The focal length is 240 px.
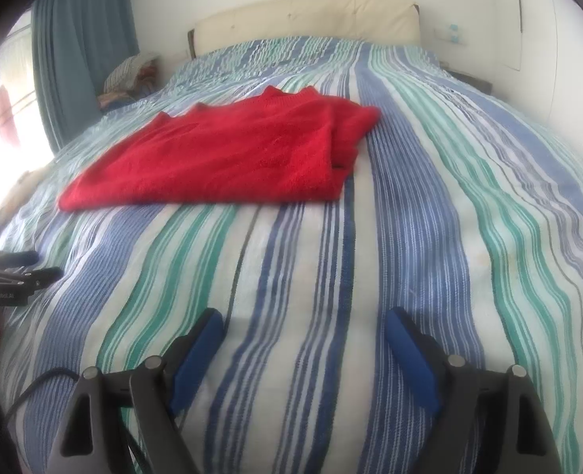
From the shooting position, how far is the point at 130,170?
0.666 feet

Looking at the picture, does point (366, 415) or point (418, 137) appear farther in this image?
point (418, 137)

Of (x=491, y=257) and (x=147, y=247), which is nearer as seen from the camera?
(x=491, y=257)

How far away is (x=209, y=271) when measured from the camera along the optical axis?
100 mm

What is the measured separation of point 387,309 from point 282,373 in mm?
40

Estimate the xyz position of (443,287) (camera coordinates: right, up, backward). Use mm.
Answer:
(56, -18, -76)

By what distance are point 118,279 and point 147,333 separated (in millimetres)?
45

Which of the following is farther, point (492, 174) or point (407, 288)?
point (492, 174)

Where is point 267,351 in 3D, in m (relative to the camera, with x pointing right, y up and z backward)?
(-0.008, -0.036, -0.071)

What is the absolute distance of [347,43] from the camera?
3.371 ft

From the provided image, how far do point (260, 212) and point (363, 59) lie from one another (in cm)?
116.4

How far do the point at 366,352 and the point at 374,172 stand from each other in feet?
0.35

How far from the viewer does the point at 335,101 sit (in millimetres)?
232

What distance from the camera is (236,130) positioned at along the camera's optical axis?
0.666 feet

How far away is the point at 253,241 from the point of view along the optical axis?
110mm

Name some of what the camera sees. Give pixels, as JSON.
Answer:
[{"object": "blue curtain", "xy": [82, 46]}]

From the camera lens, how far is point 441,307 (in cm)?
7.1

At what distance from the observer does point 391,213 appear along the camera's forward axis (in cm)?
10.9
